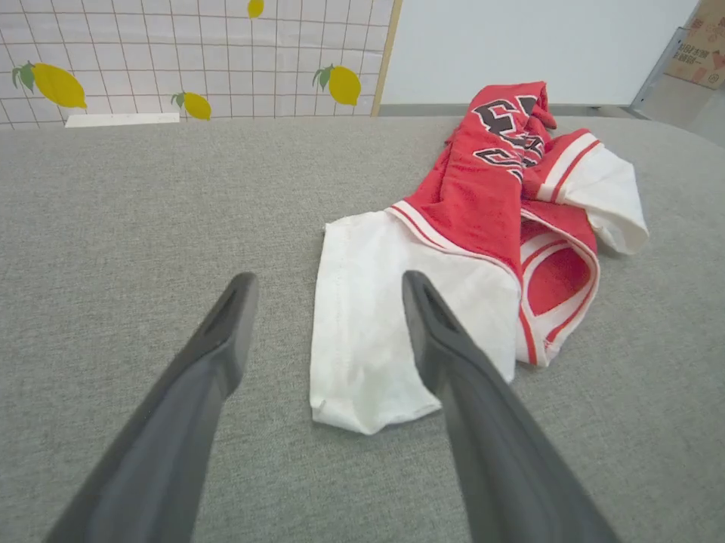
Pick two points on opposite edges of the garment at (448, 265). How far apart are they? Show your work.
Physical size ≈ 11.4 cm
Endpoints: (395, 204), (535, 364)
Size in the image = √((535 - 395)² + (364 - 204)²) = 213 px
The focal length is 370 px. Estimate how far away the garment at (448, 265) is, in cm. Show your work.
Distance from the camera = focal length · physical size / size in the image = 370 · 11.4 / 213 = 19.8 cm
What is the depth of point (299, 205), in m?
0.247
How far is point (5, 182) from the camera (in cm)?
24.3
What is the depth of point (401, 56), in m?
0.952
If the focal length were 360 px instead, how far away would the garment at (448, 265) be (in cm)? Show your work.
Distance from the camera = focal length · physical size / size in the image = 360 · 11.4 / 213 = 19.3 cm
